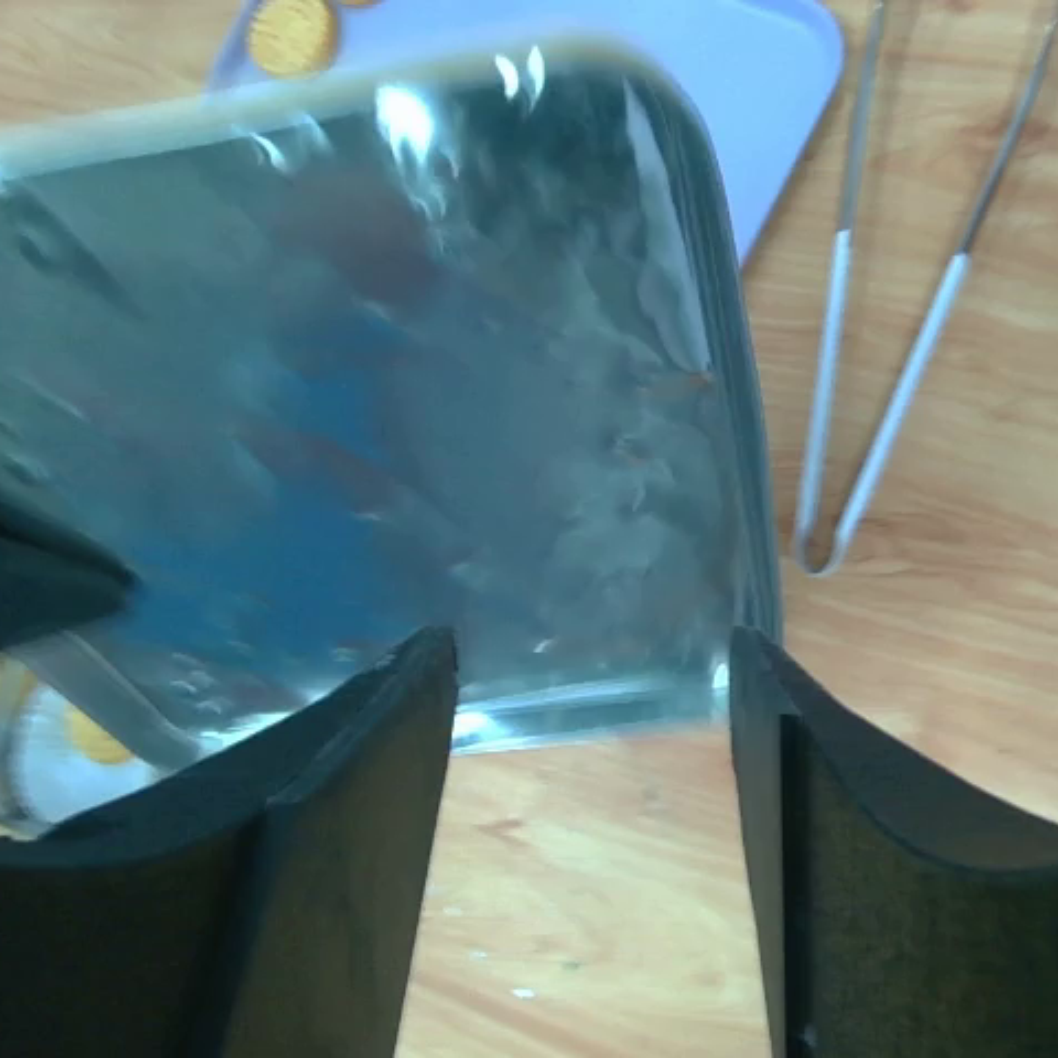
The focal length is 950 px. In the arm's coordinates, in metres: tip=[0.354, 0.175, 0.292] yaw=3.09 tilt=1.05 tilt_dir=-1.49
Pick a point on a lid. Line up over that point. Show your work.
Lid: at (316, 329)
Where the gripper would land: (692, 664)
Gap right in the image ≈ -0.054 m
Gap up in the image ≈ 0.058 m
Image right, in the arm's axes = (cos(yaw), sin(yaw)) = (cos(3.09), sin(3.09)) = (-0.999, 0.052)
Image up, in the arm's axes = (-sin(yaw), cos(yaw)) = (-0.052, -0.999)
Move = gap right * image right + gap up * image up = -0.054 * (-0.999, 0.052) + 0.058 * (-0.052, -0.999) = (0.051, -0.061) m
New position = tip + move = (0.354, 0.175) + (0.051, -0.061) = (0.405, 0.114) m
Length of the move = sqrt(0.051^2 + (-0.061)^2) = 0.080 m
Lined up already (within 0.02 m)? 0.080 >= 0.02, so no
